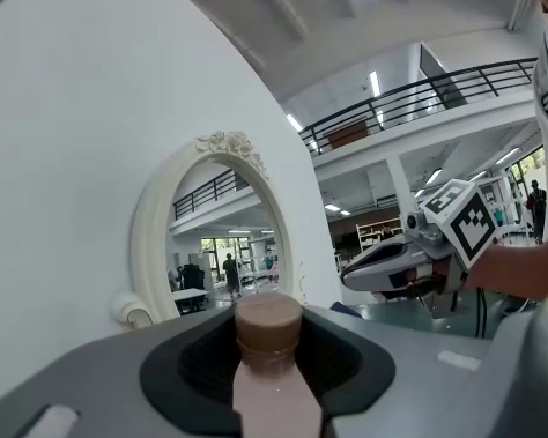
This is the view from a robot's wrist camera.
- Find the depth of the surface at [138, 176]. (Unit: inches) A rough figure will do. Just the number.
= 11
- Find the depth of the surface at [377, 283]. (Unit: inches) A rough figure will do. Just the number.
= 7
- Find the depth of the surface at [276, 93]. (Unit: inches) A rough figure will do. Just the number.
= 142
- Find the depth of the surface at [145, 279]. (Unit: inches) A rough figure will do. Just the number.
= 9
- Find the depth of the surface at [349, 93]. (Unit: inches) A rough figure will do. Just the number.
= 146
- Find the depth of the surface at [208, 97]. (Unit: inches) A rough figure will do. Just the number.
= 19
